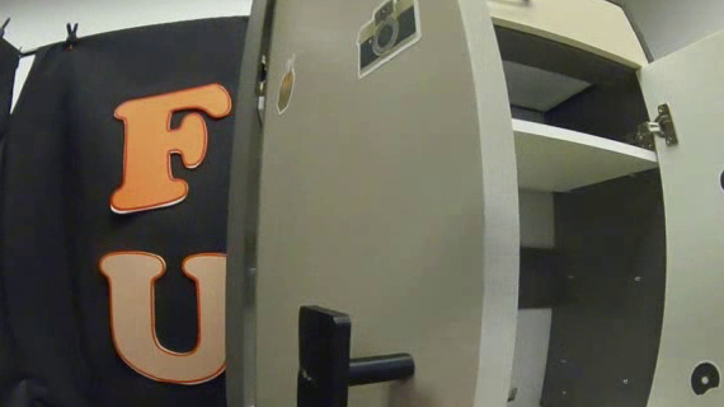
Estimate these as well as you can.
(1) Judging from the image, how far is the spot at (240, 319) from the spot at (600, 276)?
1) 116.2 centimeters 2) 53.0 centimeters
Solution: 2)
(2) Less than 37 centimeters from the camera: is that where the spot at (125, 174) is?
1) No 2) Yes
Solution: 1)
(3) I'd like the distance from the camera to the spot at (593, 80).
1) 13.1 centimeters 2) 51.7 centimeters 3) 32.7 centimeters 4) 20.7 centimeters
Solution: 2)
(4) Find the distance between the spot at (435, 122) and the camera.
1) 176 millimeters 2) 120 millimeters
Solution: 2)
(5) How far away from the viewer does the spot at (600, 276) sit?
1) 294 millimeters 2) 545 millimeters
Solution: 2)
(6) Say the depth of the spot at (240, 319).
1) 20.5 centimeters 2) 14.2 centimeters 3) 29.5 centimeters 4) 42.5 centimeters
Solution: 3)
